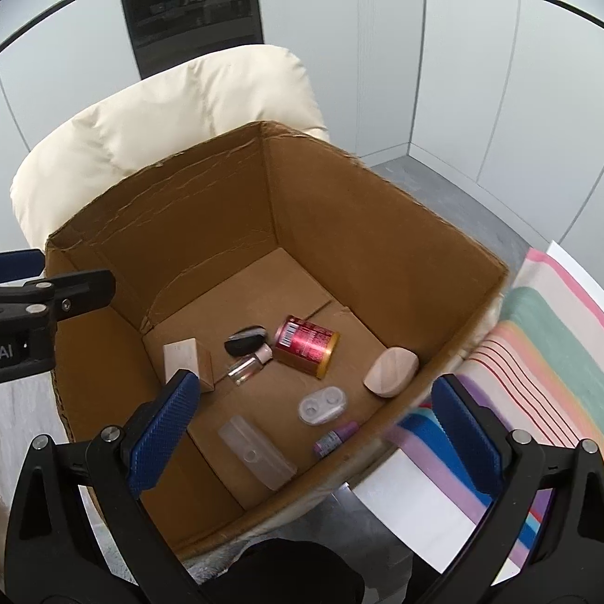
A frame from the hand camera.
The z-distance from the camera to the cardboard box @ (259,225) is forty centimetres.
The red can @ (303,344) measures six centimetres across.
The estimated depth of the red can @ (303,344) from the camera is thirty centimetres.
